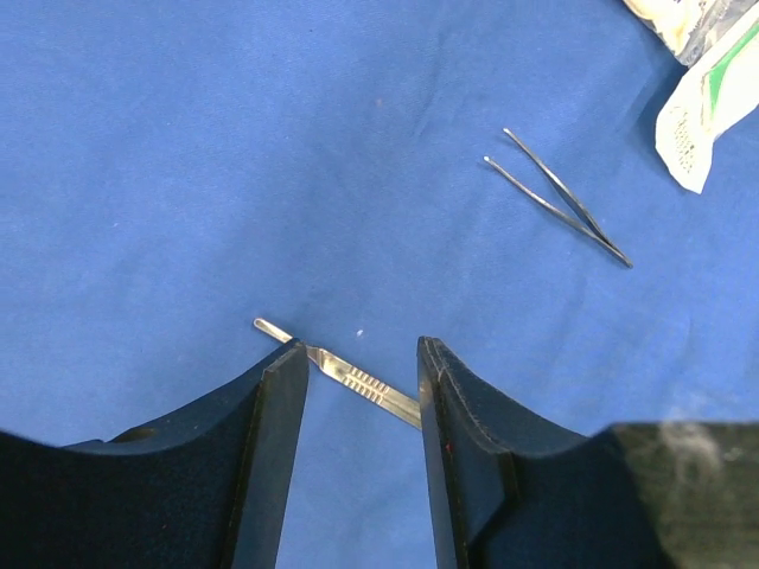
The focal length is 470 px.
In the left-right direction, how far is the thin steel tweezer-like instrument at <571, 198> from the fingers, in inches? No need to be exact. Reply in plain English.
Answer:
The left-right offset of the thin steel tweezer-like instrument at <571, 198> with respect to the end effector is 4 inches right.
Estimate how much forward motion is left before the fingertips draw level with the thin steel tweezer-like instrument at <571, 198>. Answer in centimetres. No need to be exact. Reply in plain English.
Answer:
The thin steel tweezer-like instrument at <571, 198> lies ahead of the gripper tips, along the gripper axis, by 9 centimetres.
